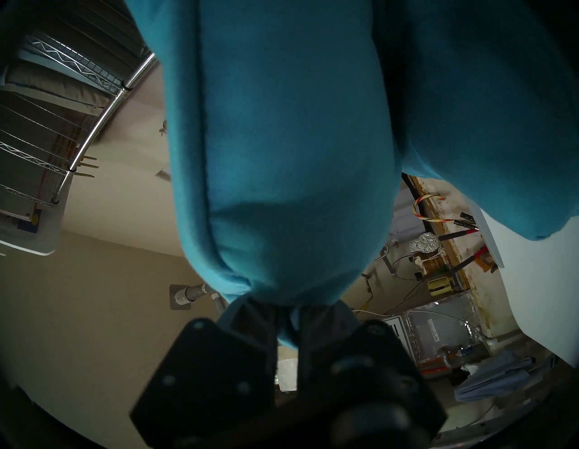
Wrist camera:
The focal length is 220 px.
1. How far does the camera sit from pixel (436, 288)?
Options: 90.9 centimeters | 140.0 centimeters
140.0 centimeters
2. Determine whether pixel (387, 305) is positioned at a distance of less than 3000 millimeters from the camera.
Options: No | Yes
Yes
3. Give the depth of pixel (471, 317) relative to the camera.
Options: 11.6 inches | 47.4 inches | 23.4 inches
47.4 inches
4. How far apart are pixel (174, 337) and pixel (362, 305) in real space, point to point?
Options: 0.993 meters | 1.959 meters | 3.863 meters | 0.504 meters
1.959 meters
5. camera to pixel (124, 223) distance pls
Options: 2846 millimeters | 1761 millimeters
1761 millimeters
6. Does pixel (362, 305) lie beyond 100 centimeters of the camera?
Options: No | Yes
Yes
